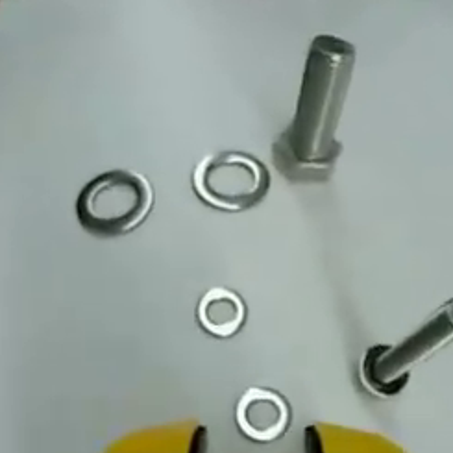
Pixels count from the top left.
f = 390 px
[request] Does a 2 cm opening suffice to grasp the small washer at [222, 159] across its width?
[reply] no
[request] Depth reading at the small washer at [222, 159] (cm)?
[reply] 18.7
